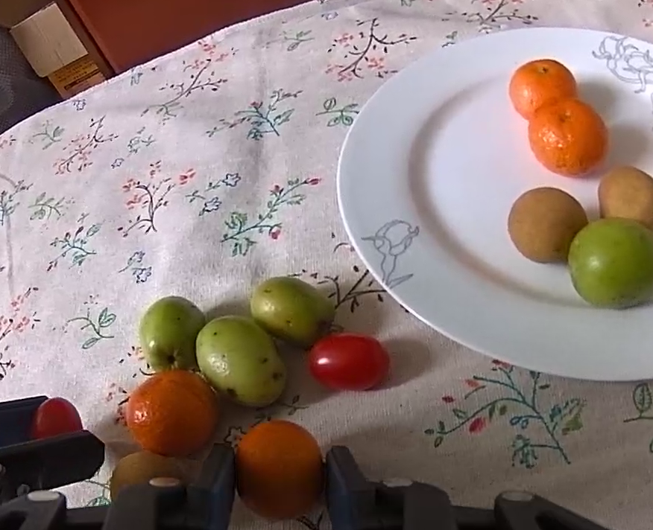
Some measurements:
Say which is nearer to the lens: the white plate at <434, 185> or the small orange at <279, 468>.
The small orange.
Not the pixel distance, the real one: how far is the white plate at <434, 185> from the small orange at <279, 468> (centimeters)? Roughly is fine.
14 cm.
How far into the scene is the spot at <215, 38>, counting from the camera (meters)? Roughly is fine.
0.38 m.
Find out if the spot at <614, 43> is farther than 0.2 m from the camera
Yep.
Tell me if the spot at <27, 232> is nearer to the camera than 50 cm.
Yep.
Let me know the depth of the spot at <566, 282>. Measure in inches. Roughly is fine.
7 in.
